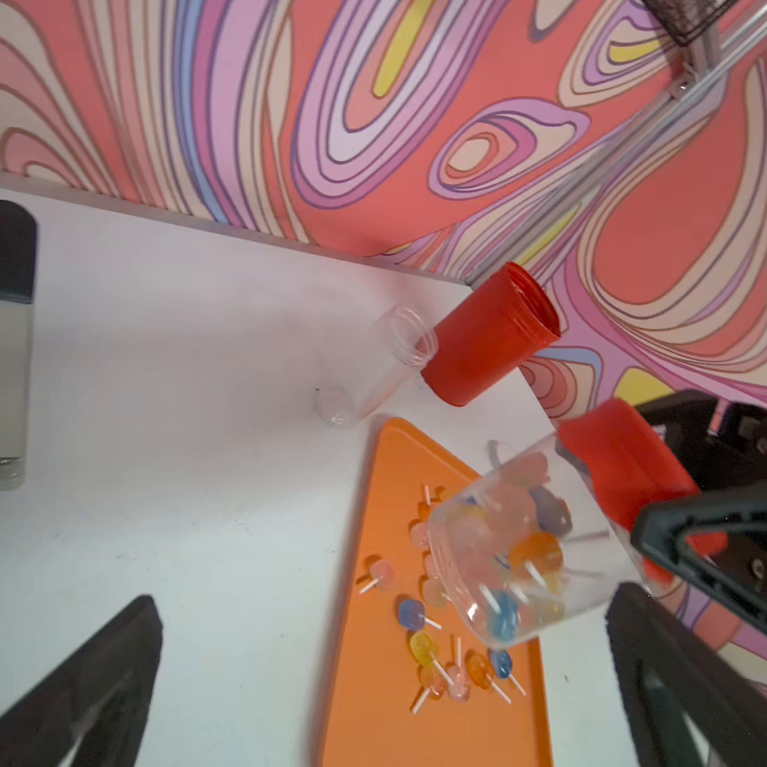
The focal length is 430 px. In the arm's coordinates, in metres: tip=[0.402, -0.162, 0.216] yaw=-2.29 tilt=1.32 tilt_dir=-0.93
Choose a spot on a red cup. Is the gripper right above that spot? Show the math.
Red cup: at (503, 323)
Spot straight below the gripper: (112, 730)
Offset right in the picture ≈ 0.248 m
Offset up in the picture ≈ 0.349 m
Picture right, in the arm's axes = (cos(yaw), sin(yaw)) = (cos(-2.29), sin(-2.29)) = (-0.659, -0.752)
Picture up, in the arm's axes = (-sin(yaw), cos(yaw)) = (0.752, -0.659)
Move = offset right * picture right + offset up * picture up = 0.248 * (-0.659, -0.752) + 0.349 * (0.752, -0.659) = (0.099, -0.416) m
New position = tip + move = (0.402, -0.162) + (0.099, -0.416) = (0.501, -0.578) m
Length of the move = sqrt(0.099^2 + (-0.416)^2) = 0.428 m
Lined up (within 0.02 m)? 0.428 >= 0.02, so no
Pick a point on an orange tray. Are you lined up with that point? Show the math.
Orange tray: at (482, 730)
Spot straight below the gripper: (112, 730)
Offset right in the picture ≈ 0.268 m
Offset up in the picture ≈ 0.018 m
Picture right, in the arm's axes = (cos(yaw), sin(yaw)) = (cos(-2.29), sin(-2.29)) = (-0.659, -0.752)
Picture up, in the arm's axes = (-sin(yaw), cos(yaw)) = (0.752, -0.659)
Move = offset right * picture right + offset up * picture up = 0.268 * (-0.659, -0.752) + 0.018 * (0.752, -0.659) = (-0.163, -0.213) m
New position = tip + move = (0.402, -0.162) + (-0.163, -0.213) = (0.239, -0.375) m
Length of the move = sqrt((-0.163)^2 + (-0.213)^2) = 0.268 m
Lined up (within 0.02 m)? 0.268 >= 0.02, so no
